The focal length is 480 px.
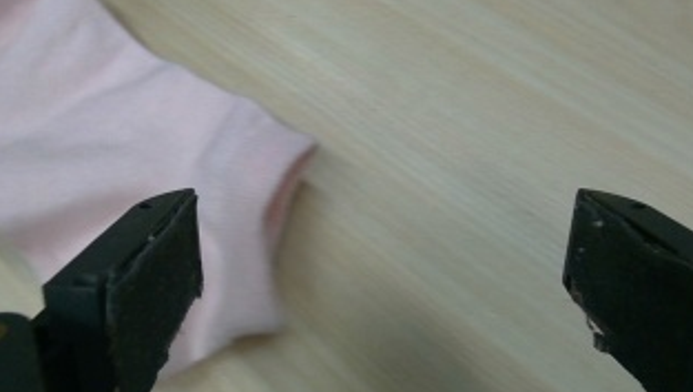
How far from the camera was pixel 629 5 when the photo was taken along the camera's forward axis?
0.179m

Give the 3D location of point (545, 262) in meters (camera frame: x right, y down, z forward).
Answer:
(0.061, 0.020, 0.149)

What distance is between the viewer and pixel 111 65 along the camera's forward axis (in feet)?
0.608

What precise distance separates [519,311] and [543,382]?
0.020m

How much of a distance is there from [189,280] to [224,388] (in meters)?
0.064

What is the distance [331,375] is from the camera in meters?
0.142

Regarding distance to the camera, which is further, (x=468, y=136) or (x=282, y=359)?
(x=468, y=136)

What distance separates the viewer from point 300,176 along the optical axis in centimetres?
16.4

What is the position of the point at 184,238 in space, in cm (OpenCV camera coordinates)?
(-3.0, 0.8, 9.0)

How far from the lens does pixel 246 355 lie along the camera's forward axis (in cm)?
14.5

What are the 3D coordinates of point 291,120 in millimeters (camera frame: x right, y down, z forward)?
(-20, -27, 173)

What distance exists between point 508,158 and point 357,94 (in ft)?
0.188

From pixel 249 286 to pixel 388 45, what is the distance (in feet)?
0.333

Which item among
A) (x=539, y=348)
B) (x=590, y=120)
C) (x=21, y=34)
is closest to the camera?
(x=539, y=348)

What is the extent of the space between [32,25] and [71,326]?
0.176 metres

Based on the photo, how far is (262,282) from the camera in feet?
0.501

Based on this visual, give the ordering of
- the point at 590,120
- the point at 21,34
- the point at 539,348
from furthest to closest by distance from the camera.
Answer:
1. the point at 21,34
2. the point at 590,120
3. the point at 539,348

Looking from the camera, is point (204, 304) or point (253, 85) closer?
point (204, 304)

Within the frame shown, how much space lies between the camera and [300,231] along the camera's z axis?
158 mm

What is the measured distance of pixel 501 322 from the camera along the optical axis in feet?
0.473

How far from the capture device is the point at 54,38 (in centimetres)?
18.7

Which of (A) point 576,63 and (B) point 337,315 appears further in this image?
(A) point 576,63
